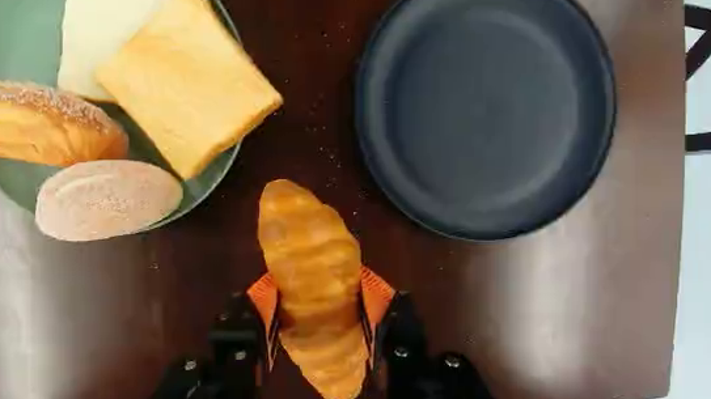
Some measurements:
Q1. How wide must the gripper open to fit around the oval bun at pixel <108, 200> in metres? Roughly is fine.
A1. 0.06 m

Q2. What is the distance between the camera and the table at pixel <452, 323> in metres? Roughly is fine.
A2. 0.33 m

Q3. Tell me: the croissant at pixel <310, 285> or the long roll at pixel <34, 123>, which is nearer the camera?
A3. the croissant

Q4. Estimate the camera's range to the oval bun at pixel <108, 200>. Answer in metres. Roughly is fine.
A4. 0.24 m

